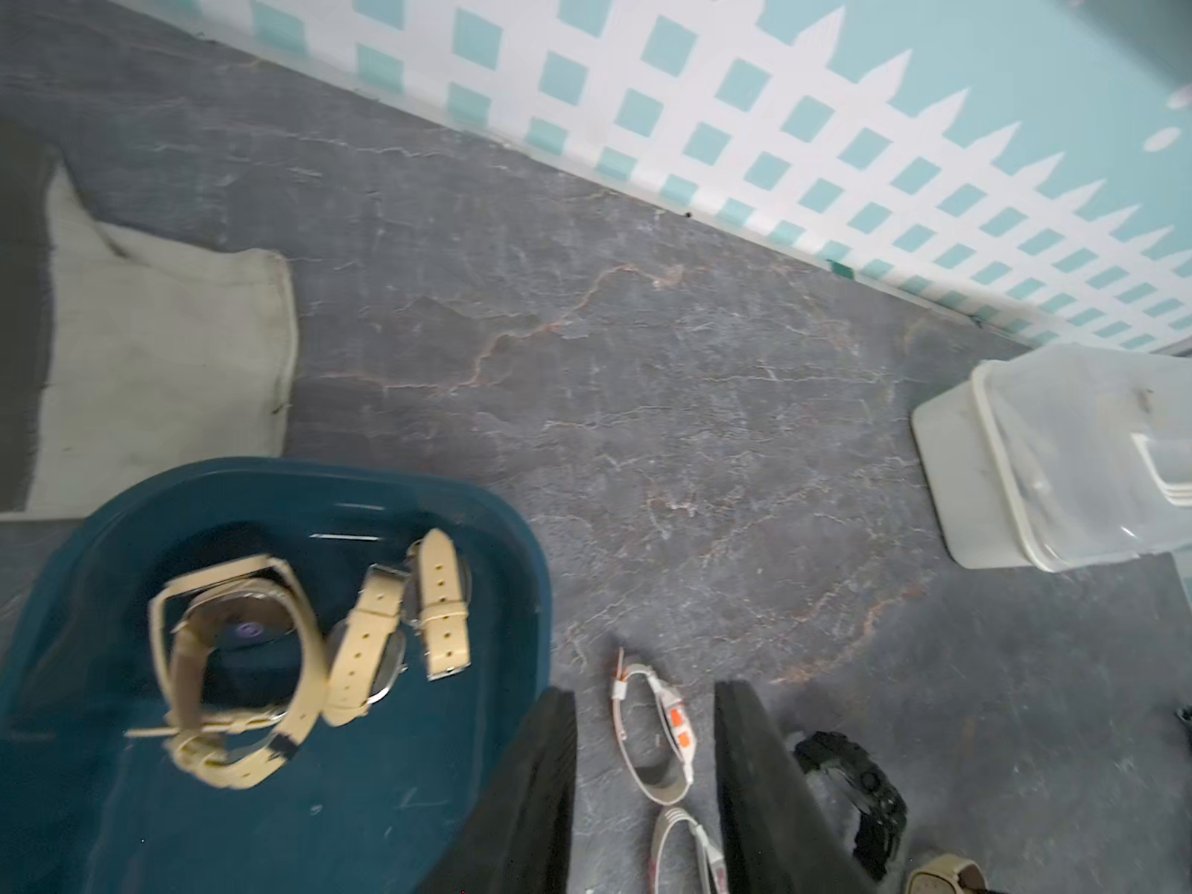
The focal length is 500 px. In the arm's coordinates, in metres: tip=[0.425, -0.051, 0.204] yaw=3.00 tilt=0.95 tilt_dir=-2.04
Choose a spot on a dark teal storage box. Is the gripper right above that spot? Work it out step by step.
Dark teal storage box: pixel (73, 808)
Going straight down, the gripper lands at: (490, 684)
Offset right in the image ≈ -0.140 m
Offset up in the image ≈ -0.033 m
Image right, in the arm's axes = (cos(yaw), sin(yaw)) = (cos(3.00), sin(3.00)) = (-0.990, 0.141)
Image up, in the arm's axes = (-sin(yaw), cos(yaw)) = (-0.141, -0.990)
Move = offset right * image right + offset up * image up = -0.140 * (-0.990, 0.141) + (-0.033) * (-0.141, -0.990) = (0.143, 0.013) m
Goal = tip + move = (0.425, -0.051) + (0.143, 0.013) = (0.568, -0.038) m
Distance to move = sqrt(0.143^2 + 0.013^2) = 0.144 m
Lined up (within 0.02 m)? 0.144 >= 0.02, so no
